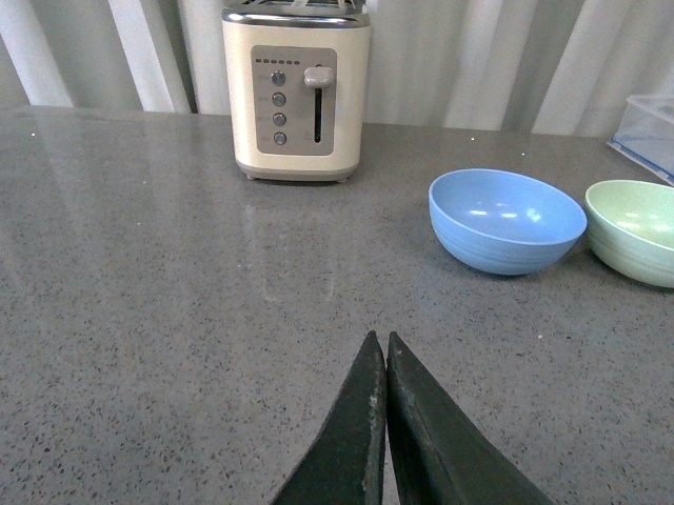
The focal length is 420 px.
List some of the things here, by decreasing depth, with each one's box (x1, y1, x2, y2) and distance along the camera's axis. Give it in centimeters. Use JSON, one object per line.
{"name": "clear plastic container", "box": [608, 95, 674, 185], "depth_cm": 61.7}
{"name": "light green bowl", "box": [586, 180, 674, 288], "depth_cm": 42.0}
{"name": "blue bowl", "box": [429, 168, 587, 276], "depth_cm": 41.9}
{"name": "cream toaster", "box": [222, 0, 371, 181], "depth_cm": 41.4}

